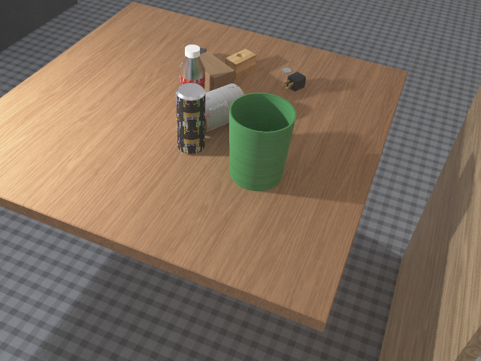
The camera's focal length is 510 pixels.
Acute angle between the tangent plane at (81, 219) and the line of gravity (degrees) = 90°
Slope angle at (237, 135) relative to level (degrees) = 87°
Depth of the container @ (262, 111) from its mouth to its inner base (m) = 0.136 m
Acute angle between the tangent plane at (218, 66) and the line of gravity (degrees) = 90°
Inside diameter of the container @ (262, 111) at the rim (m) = 0.109 m
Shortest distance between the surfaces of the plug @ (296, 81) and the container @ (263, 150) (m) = 0.232 m
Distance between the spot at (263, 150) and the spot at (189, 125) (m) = 0.164 m
